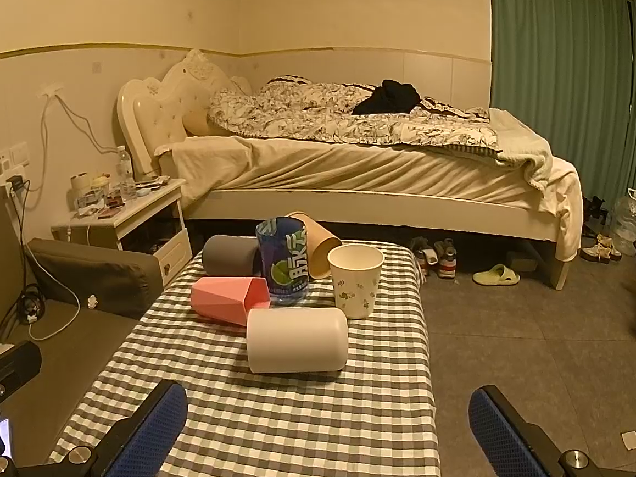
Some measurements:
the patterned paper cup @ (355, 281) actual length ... 101 mm.
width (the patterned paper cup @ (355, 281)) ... 58 mm.
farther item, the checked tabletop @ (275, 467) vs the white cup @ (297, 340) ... The white cup.
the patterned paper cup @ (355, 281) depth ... 412 mm.
